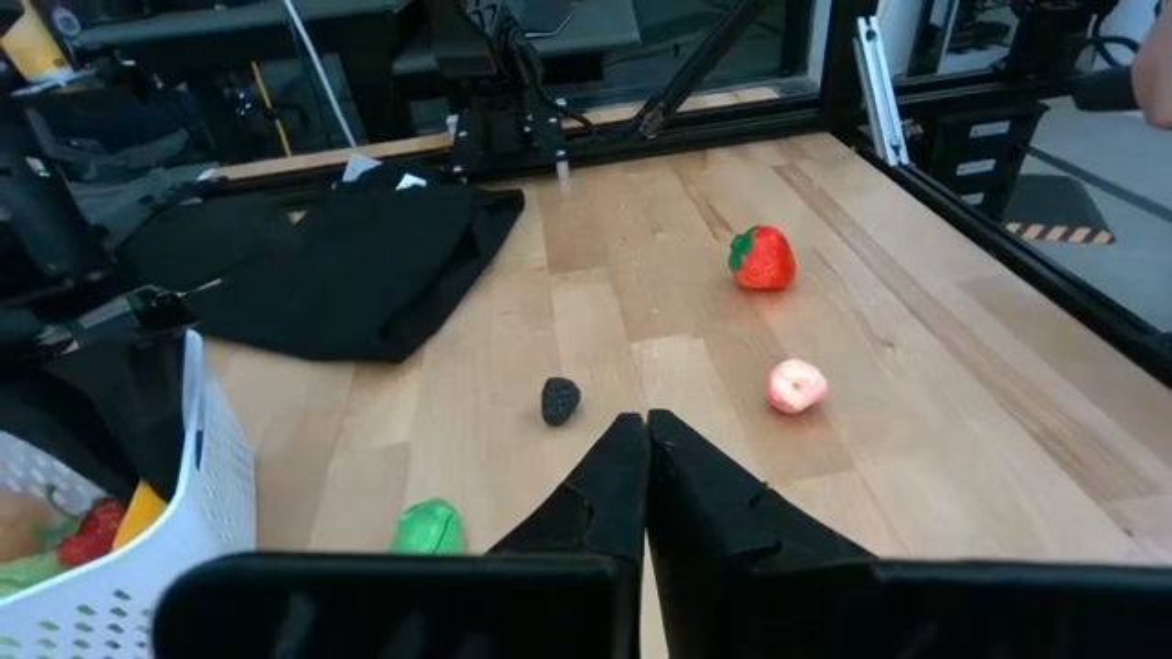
Operator: Scanning this photo from bottom to top, which do you reach first, the dark berry or the strawberry at [762, 264]?
Robot: The dark berry
Operator: To move the strawberry at [762, 264] to the centre of the picture, should it be slid left or right?
Robot: Left
Operator: If the image were rotated 90 degrees counterclockwise, would the dark berry be above or below the strawberry at [762, 264]?
Robot: Below
